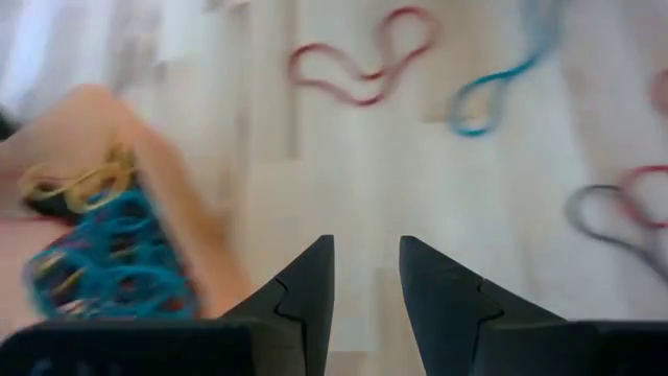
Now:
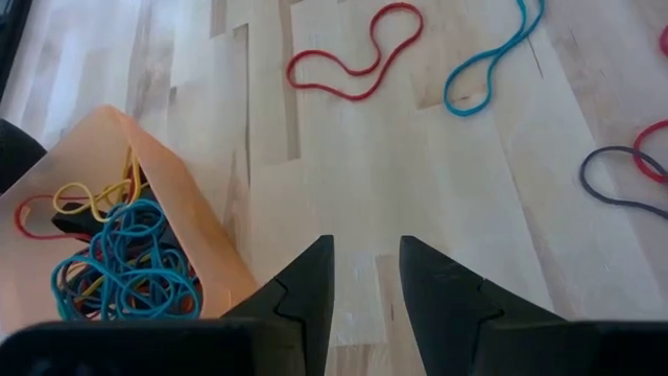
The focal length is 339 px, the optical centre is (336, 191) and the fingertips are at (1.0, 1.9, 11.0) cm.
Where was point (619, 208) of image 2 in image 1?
[604, 244]
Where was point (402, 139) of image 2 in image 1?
[405, 151]
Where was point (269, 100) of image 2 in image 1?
[269, 92]
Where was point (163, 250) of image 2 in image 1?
[152, 246]
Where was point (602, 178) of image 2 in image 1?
[593, 213]
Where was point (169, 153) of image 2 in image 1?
[157, 138]
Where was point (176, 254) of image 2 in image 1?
[166, 250]
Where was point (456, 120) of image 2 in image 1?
[460, 139]
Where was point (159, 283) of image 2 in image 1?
[145, 279]
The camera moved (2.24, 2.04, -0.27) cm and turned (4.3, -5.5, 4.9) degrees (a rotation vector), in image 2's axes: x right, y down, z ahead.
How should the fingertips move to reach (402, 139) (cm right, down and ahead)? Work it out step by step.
Same point in image 1: (405, 151)
Lens distortion: small
Without the rotation = (405, 151) rotated by (-4.3, 5.5, -4.9) degrees = (436, 169)
Parallax in x = 436 - 402 = 34 px
Pixels from centre = 436 - 336 = 100 px
Depth = (focal length · move right - pixels from centre · move ahead) / parallax = (339 · 2.24 - 100 · (-0.27)) / 34 = (759.36 - (-27)) / 34 = 786.36 / 34 = 23.1 cm
Right of the camera = (x - centre x) · depth / focal length = (402 - 336) · 23.1 / 339 = 4.5 cm
Down from the camera = (y - centre y) · depth / focal length = (139 - 191) · 23.1 / 339 = -3.5 cm
Offset = (right, down, depth) - fingertips = (4.5, -3.5, 23.1) - (1.0, 1.9, 11.0) = (3.5, -5.4, 12.1) cm
Is that point where the fingertips would close? no
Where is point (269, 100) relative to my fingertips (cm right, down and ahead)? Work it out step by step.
Same point in image 1: (269, 92)
Lens distortion: small
Without the rotation = (269, 92) rotated by (-4.3, 5.5, -4.9) degrees = (296, 125)
Parallax in x = 296 - 269 = 27 px
Pixels from centre = 296 - 336 = -40 px
Depth = (focal length · move right - pixels from centre · move ahead) / parallax = (339 · 2.24 - (-40) · (-0.27)) / 27 = (759.36 - 10.8) / 27 = 748.56 / 27 = 27.7 cm
Right of the camera = (x - centre x) · depth / focal length = (269 - 336) · 27.7 / 339 = -5.5 cm
Down from the camera = (y - centre y) · depth / focal length = (100 - 191) · 27.7 / 339 = -7.4 cm
Offset = (right, down, depth) - fingertips = (-5.5, -7.4, 27.7) - (1.0, 1.9, 11.0) = (-6.5, -9.3, 16.7) cm
Is that point where the fingertips would close? no
